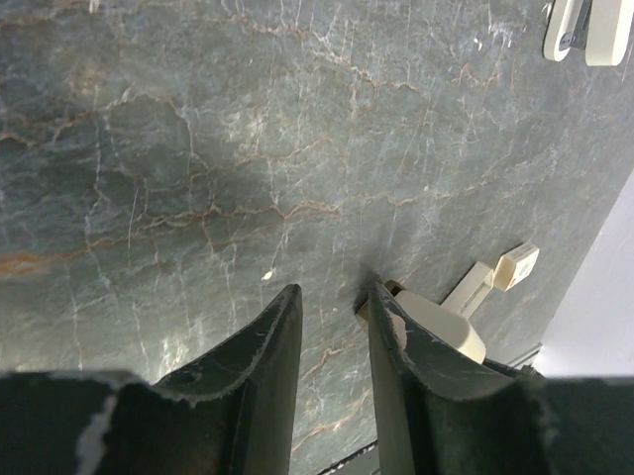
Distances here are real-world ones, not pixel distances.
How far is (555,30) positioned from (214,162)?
0.23m

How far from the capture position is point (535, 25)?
235 millimetres

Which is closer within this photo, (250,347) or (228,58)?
(250,347)

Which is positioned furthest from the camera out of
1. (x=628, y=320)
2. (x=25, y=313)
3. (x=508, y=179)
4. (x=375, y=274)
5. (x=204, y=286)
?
(x=628, y=320)

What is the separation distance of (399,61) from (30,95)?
128mm

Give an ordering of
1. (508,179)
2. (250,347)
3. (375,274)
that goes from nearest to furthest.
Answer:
(250,347)
(375,274)
(508,179)

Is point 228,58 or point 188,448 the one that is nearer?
point 188,448

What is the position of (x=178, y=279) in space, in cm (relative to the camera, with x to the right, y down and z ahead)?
(-4.5, 1.4, 14.4)

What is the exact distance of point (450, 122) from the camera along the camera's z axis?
0.22 metres

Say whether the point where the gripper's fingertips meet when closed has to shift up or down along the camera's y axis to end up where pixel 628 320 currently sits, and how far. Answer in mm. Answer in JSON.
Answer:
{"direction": "down", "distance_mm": 122}

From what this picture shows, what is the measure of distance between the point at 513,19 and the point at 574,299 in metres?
0.69

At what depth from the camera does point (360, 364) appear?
0.27 metres

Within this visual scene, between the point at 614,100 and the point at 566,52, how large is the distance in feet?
0.70

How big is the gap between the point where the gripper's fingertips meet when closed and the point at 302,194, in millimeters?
41

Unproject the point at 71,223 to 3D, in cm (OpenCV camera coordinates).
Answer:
(-6.3, -0.4, 11.3)

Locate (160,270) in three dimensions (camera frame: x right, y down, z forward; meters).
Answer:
(-0.049, 0.011, 0.138)

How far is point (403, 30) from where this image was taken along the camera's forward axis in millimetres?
165

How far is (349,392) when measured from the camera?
0.27 metres

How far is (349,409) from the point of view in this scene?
11.26 inches

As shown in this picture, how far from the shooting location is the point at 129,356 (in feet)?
0.47

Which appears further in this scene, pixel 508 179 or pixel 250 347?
pixel 508 179

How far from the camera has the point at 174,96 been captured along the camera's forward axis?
116 millimetres

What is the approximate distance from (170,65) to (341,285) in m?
0.13

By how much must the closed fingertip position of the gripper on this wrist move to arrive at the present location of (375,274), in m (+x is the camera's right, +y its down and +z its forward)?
(0.027, 0.001, 0.084)

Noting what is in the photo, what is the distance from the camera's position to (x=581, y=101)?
34.6 centimetres

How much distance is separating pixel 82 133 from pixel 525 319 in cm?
59.9

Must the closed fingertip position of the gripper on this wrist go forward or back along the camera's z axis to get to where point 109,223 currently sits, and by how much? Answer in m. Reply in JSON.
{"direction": "back", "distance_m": 0.030}
